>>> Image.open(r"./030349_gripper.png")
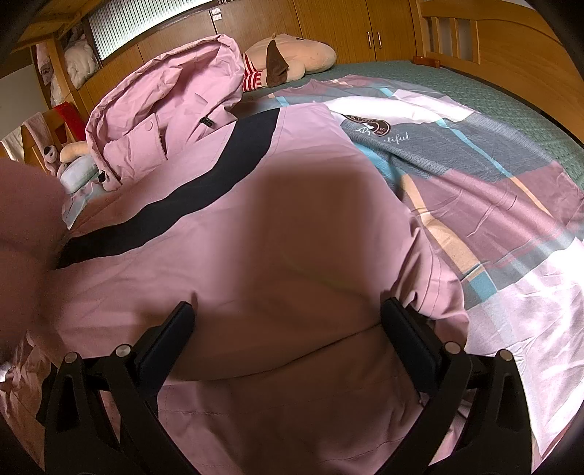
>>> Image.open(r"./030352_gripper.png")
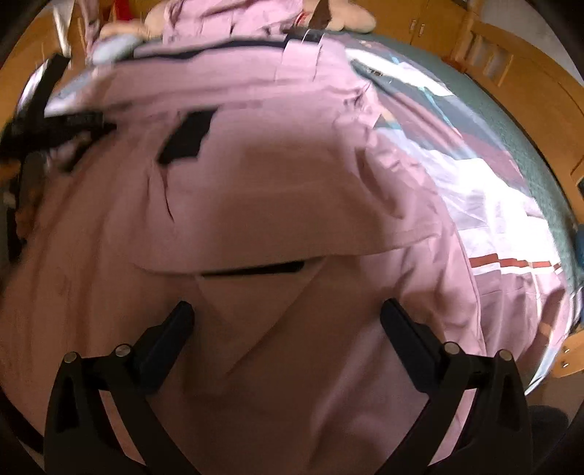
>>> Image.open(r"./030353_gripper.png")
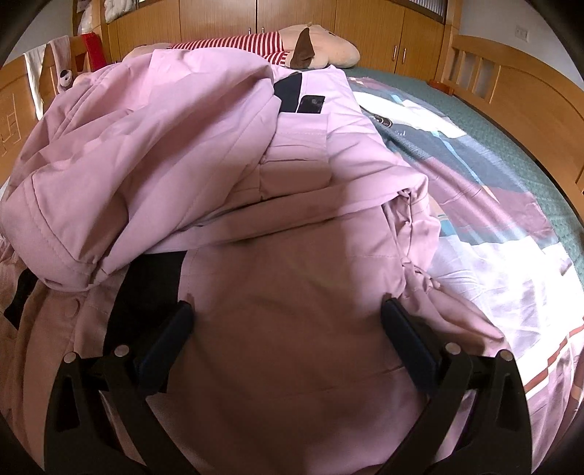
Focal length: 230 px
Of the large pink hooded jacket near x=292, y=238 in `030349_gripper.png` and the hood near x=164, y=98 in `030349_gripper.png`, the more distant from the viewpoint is the hood.
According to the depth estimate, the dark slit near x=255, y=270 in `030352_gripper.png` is 12 centimeters from the camera.
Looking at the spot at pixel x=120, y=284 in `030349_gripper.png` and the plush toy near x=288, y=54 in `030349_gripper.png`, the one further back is the plush toy near x=288, y=54 in `030349_gripper.png`.
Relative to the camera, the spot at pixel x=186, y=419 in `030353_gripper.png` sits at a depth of 7 centimeters.
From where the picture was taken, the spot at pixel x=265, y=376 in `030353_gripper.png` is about 9 centimeters away.
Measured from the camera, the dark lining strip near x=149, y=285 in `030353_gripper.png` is 11 centimeters away.
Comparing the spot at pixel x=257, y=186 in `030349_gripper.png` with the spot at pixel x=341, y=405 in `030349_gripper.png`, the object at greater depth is the spot at pixel x=257, y=186 in `030349_gripper.png`.
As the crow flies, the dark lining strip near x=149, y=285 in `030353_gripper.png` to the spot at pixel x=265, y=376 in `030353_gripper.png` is 8 centimeters.
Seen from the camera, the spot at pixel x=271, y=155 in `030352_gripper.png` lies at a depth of 15 centimeters.
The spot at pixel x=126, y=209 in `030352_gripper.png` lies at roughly 13 centimeters from the camera.
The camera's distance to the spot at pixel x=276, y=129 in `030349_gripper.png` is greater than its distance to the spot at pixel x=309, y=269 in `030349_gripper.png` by 8 centimeters.
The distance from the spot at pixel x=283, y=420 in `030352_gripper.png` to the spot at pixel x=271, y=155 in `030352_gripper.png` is 16 centimeters.
